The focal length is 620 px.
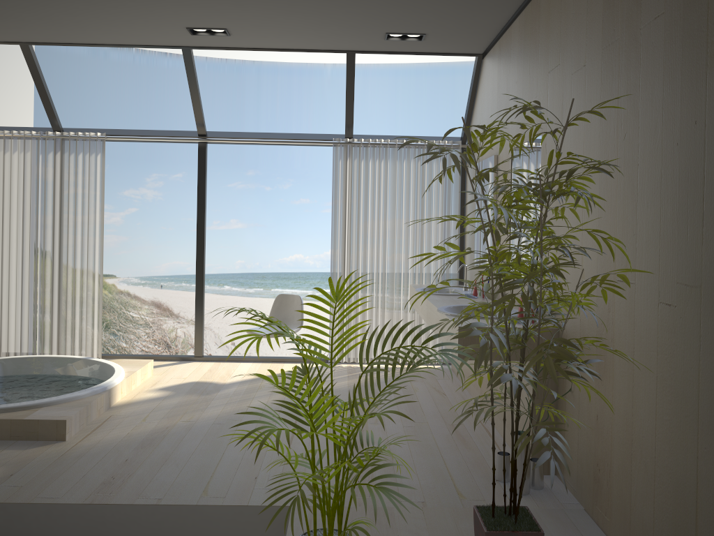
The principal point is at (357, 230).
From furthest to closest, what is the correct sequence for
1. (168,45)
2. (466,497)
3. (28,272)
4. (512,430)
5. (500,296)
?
(28,272) → (168,45) → (500,296) → (466,497) → (512,430)

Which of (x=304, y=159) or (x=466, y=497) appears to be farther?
(x=304, y=159)

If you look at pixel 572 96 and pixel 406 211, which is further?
pixel 406 211

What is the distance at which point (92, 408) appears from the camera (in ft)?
13.1

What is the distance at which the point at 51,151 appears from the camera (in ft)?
18.6

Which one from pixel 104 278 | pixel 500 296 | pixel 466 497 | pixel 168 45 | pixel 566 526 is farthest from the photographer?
pixel 104 278

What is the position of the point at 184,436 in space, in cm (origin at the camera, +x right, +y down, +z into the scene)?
(-104, 124, 373)

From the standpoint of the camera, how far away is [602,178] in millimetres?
2740

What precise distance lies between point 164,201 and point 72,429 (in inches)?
481

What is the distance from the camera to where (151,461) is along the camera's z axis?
3326 mm

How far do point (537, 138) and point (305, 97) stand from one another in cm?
1294

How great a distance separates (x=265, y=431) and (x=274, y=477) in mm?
1431

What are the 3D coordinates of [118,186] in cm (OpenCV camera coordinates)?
(-575, -107, 1487)

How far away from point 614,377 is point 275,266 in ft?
45.4

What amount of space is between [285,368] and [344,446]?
3.60 metres

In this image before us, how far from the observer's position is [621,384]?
8.23 feet

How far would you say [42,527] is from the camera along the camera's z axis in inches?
110

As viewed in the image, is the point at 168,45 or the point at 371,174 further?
the point at 371,174

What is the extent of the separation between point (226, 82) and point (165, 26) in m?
11.6

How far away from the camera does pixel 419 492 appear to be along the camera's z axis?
9.86ft

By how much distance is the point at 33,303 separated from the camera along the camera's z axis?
18.7 ft

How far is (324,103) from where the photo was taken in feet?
52.8

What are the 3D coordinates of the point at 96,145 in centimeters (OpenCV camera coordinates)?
(-238, -78, 563)
